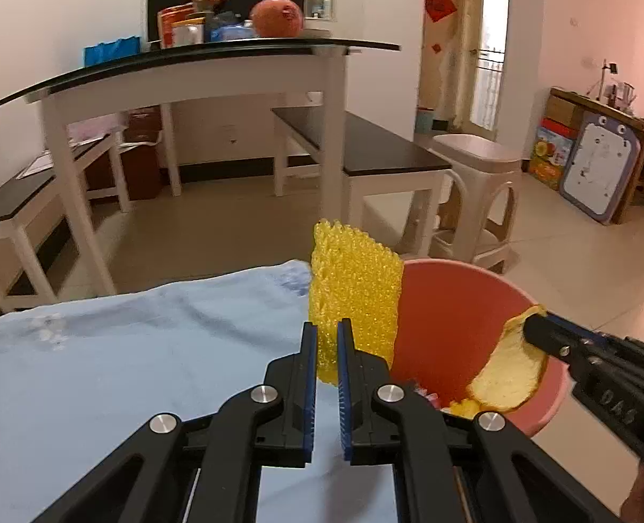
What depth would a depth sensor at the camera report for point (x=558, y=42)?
Looks like 1.585 meters.
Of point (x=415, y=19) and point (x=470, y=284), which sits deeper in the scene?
I think point (x=415, y=19).
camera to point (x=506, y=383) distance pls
Roughly 0.163 meters from the viewpoint.
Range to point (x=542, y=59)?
Its depth is about 1.672 meters.
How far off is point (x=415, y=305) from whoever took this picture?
About 0.363 meters.
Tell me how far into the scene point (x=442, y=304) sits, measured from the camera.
It's 0.365 meters away.
